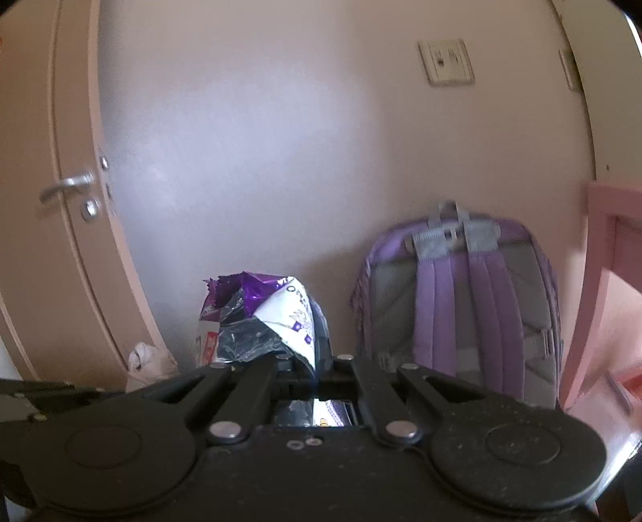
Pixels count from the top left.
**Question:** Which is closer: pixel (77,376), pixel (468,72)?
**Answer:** pixel (468,72)

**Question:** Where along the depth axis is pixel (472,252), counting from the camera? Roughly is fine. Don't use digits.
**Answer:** thirty-eight centimetres

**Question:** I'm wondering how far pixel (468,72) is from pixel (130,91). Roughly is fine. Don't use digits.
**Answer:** sixty-eight centimetres

